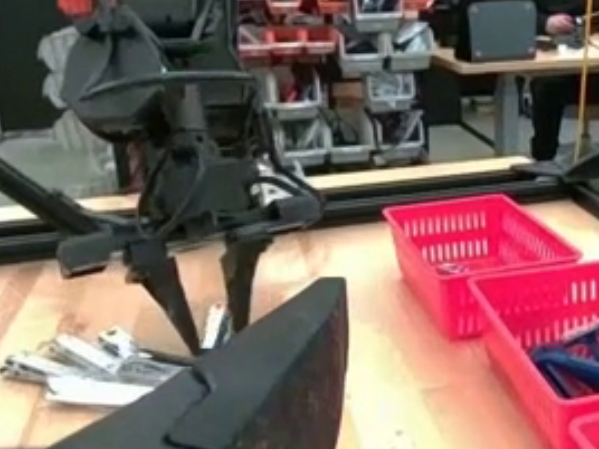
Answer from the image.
Depth-wise, how much farther is the point at (586, 36) than the point at (21, 195)?
A: 1.5 meters B: 1.0 meters
Answer: A
depth of the point at (264, 18) relative to the point at (242, 275), how much more
A: 0.9 meters B: 0.2 meters C: 0.5 meters D: 1.7 meters
Answer: D
